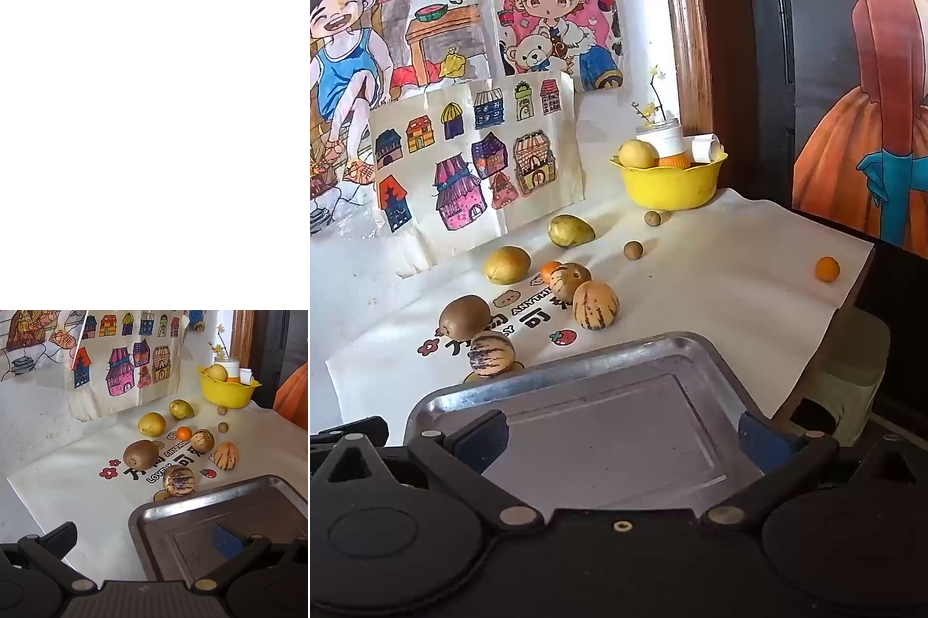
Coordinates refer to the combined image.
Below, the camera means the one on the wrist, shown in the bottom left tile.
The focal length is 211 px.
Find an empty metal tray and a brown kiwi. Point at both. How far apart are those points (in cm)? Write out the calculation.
Empty metal tray: pixel (241, 500), depth ~ 31.8 cm
Brown kiwi: pixel (141, 454), depth ~ 34.9 cm
Offset in the image plane ~ 18.2 cm
Depth offset = 34.9 - 31.8 = 3.1 cm
Total distance = sqrt(offset in the image plane**2 + depth offset**2) = sqrt(18.2**2 + 3.1**2) = 18.5 cm
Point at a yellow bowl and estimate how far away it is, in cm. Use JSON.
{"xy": [226, 391], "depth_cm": 55.2}
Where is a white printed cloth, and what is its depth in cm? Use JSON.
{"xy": [85, 491], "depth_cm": 33.2}
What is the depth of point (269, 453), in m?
0.435
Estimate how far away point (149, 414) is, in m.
0.444
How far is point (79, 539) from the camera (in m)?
0.265
